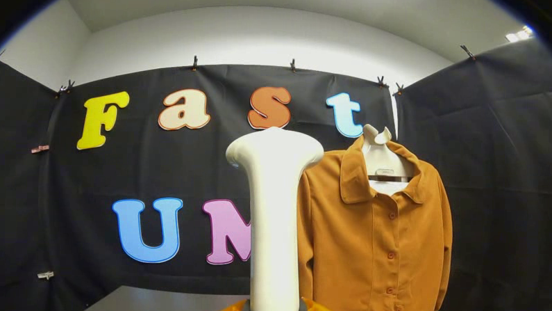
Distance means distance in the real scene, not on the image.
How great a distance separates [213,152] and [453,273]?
1184 mm

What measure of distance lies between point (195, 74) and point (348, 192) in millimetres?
968

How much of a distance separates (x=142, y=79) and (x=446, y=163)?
1.514m

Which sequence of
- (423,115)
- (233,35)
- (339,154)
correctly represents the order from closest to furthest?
(339,154), (423,115), (233,35)

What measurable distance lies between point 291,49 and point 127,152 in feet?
3.490

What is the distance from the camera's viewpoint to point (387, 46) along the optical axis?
144.8 centimetres

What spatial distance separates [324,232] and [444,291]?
18.31 inches

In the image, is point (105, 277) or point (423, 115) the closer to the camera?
point (105, 277)

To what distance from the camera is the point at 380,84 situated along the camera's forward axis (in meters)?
1.281

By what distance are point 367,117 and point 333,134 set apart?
278 millimetres

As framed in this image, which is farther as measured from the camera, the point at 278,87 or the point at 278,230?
the point at 278,87

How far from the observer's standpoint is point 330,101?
112.8 cm

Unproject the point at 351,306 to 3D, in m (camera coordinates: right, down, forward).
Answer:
(0.159, 0.340, 0.344)

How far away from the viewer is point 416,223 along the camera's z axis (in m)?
0.426

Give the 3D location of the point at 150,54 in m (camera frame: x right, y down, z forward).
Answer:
(-0.688, -0.706, 1.027)

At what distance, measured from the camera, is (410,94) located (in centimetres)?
116.0

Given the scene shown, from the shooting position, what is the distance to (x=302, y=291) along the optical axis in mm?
356

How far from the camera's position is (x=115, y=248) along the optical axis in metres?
0.721

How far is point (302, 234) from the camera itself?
39.9cm

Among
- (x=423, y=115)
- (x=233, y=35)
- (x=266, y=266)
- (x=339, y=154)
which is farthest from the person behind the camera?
(x=233, y=35)

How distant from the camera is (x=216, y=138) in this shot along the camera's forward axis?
0.954 metres

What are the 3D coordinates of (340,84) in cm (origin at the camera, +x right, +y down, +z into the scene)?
(35.2, -47.1, 119.1)

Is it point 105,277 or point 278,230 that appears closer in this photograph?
point 278,230
